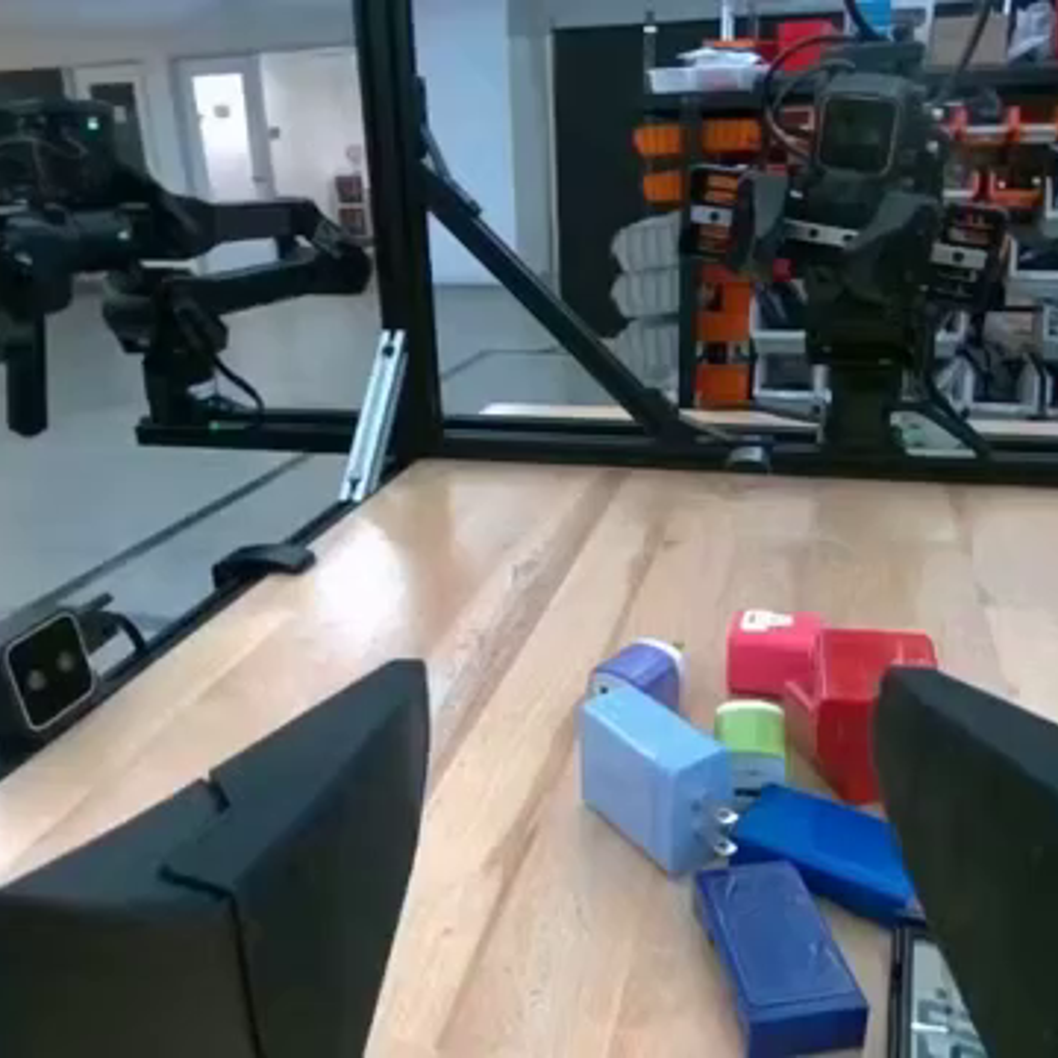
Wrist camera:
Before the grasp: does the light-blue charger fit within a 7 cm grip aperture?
yep
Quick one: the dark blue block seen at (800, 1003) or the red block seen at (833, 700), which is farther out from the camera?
the red block
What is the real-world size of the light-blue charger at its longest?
6.8 cm
